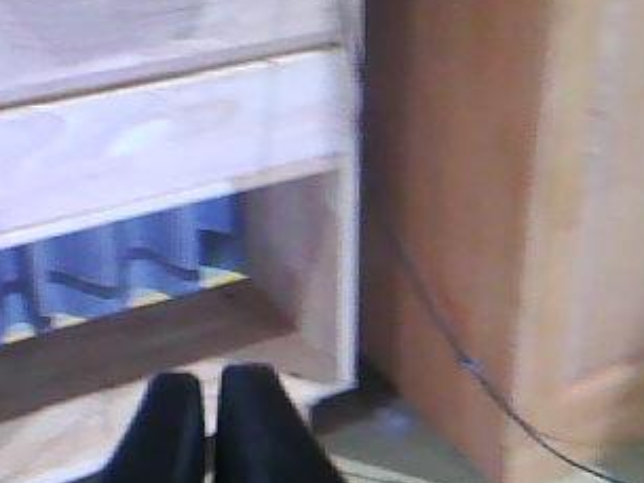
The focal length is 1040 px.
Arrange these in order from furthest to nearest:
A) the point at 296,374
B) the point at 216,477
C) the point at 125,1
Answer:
the point at 296,374, the point at 125,1, the point at 216,477

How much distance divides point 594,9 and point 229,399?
42.90 inches

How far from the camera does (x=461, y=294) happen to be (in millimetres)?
1391

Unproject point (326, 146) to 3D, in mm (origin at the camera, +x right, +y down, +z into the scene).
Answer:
(5, -113, 1245)

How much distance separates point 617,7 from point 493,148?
0.209 metres

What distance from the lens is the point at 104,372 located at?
1.462 m

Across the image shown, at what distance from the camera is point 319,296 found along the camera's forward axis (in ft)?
4.805

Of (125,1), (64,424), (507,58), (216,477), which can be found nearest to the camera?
(216,477)

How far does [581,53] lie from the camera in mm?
1144

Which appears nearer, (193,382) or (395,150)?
(193,382)

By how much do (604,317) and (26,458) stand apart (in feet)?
2.461

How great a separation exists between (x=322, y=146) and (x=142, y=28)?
27.9cm

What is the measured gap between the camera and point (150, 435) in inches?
3.89

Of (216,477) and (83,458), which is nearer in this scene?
(216,477)

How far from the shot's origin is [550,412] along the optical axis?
1.403 m

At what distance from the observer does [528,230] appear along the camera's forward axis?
1239mm

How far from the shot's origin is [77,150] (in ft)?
3.564

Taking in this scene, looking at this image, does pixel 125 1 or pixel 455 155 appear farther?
pixel 455 155

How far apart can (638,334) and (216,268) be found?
0.661 meters

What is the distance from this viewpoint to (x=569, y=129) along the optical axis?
3.895ft

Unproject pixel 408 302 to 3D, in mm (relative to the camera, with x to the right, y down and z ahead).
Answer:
(121, 86, 1512)

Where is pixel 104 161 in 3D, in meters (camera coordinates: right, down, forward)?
(-0.234, -0.086, 1.108)
